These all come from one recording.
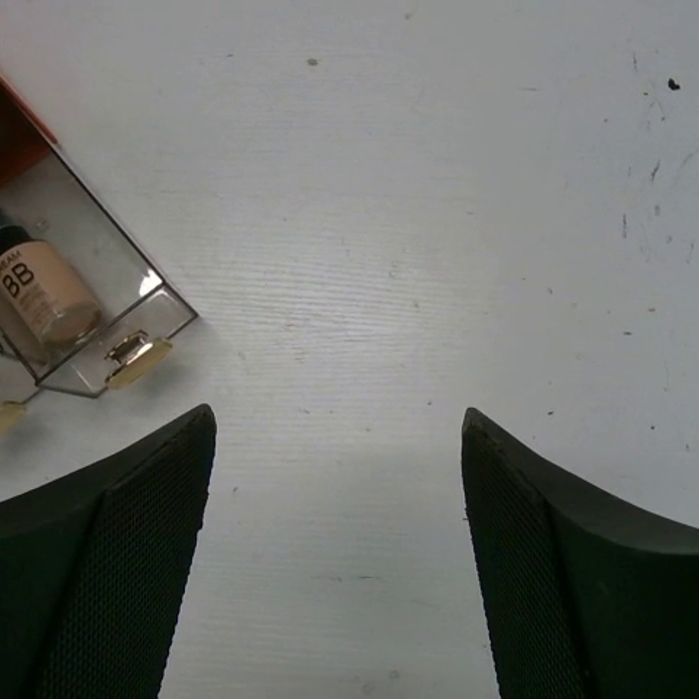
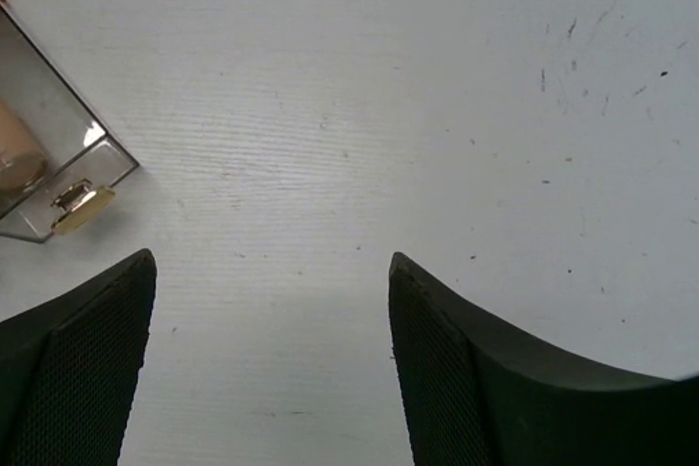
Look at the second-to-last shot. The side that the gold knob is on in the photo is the left.
